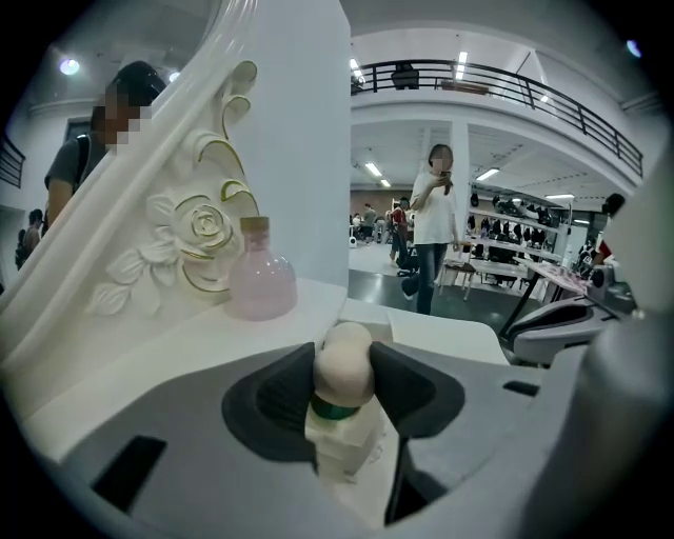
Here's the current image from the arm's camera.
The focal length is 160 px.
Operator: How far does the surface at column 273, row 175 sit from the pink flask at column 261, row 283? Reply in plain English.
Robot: Approximately 20.7 cm.
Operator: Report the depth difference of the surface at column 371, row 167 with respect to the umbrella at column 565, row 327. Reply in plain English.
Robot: I can't tell, because I don't see any umbrella.
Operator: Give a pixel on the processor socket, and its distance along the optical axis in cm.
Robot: I can't spot any processor socket.
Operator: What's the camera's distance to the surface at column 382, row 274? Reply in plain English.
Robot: About 275.3 cm.
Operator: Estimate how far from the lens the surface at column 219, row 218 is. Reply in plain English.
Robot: I'd estimate 14.2 cm.
